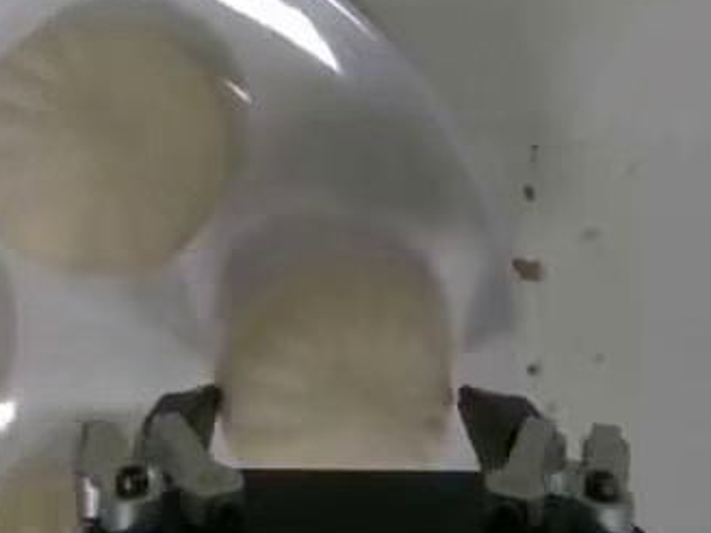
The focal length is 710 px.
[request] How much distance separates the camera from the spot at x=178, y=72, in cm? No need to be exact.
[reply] ~22 cm.
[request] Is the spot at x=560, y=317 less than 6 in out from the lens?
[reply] No.
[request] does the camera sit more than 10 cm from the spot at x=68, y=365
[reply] Yes.
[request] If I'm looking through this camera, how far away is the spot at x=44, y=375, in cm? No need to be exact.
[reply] ~23 cm.
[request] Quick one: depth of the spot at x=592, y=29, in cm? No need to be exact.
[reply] ~28 cm.
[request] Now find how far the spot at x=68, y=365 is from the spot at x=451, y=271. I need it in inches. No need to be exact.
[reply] ~5 in.
